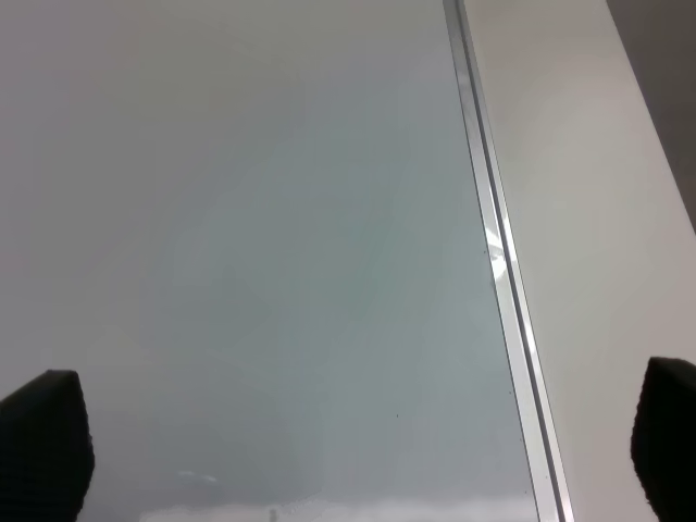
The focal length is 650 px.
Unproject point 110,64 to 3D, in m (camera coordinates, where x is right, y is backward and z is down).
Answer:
(-0.184, -0.517, -0.157)

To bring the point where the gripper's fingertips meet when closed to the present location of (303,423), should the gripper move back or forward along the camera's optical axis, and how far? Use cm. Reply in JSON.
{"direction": "forward", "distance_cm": 23.1}

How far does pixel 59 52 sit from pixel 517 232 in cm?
38.2

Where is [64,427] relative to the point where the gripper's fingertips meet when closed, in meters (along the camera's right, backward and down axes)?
(-0.050, 0.012, -0.004)

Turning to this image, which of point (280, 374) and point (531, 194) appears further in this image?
point (531, 194)

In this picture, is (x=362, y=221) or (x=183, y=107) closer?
(x=362, y=221)

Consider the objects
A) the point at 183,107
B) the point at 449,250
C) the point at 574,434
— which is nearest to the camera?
the point at 574,434

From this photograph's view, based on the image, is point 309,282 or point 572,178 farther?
point 572,178

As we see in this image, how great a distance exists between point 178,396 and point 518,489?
185 mm

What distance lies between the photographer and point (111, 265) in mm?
402

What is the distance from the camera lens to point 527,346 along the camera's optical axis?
0.39m

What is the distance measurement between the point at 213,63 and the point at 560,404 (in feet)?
1.18

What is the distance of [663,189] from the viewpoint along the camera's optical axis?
45.8cm

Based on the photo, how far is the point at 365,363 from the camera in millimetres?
371

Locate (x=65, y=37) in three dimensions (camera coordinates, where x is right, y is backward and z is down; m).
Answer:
(-0.227, -0.537, -0.185)

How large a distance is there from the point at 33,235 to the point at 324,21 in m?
0.29

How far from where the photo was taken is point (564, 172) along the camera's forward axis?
0.47 meters

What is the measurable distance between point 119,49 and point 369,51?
0.655 ft

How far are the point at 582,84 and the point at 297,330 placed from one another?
1.025 ft

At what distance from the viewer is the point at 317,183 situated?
44.5cm

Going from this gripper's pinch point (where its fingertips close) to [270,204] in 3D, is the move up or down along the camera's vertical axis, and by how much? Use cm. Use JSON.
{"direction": "up", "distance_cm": 7.0}

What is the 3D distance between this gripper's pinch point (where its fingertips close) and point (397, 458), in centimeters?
23.6

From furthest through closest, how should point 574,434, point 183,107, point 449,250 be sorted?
point 183,107 > point 449,250 > point 574,434

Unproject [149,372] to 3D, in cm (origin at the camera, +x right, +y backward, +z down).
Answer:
(-10.8, -36.3, 5.9)

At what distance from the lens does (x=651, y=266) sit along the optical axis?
0.42 meters

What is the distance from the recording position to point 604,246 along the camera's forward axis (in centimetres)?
43.0

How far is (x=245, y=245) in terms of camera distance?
41.3 centimetres
